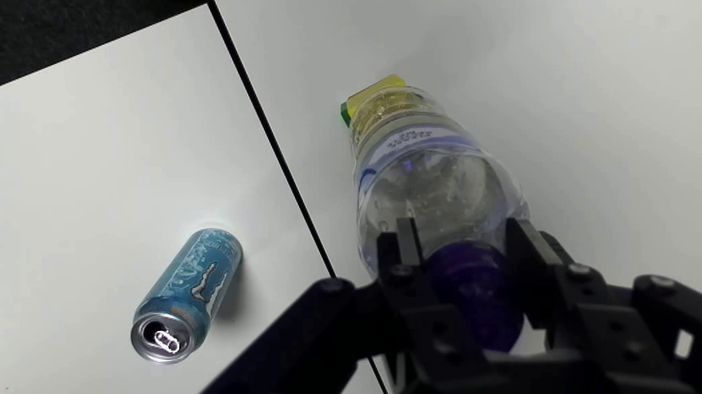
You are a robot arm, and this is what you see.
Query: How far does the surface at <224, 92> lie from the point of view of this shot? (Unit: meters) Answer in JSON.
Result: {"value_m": 0.499}
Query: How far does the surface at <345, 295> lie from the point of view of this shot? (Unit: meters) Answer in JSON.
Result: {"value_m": 0.119}
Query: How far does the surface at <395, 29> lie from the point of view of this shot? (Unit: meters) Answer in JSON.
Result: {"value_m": 0.477}
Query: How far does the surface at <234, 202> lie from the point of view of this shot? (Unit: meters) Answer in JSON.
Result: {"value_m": 0.544}
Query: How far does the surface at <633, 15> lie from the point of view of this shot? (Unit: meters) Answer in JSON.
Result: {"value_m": 0.473}
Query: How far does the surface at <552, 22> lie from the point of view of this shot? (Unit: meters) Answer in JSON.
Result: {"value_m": 0.475}
